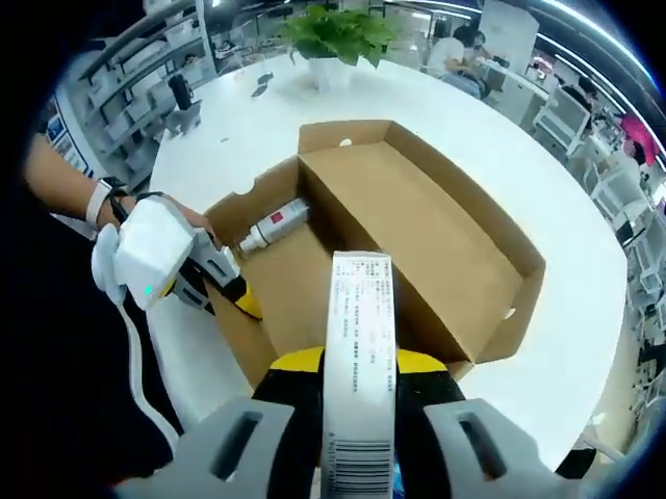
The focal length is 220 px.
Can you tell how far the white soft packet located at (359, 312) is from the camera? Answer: The camera is 9.8 centimetres from the white soft packet located at (359, 312).
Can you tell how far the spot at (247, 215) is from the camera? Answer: The camera is 27.1 centimetres from the spot at (247, 215).
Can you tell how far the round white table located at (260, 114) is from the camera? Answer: The camera is 51.5 centimetres from the round white table located at (260, 114).
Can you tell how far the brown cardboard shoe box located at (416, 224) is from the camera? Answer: The camera is 22.7 centimetres from the brown cardboard shoe box located at (416, 224).
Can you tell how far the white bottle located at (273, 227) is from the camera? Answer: The camera is 28.5 centimetres from the white bottle located at (273, 227).
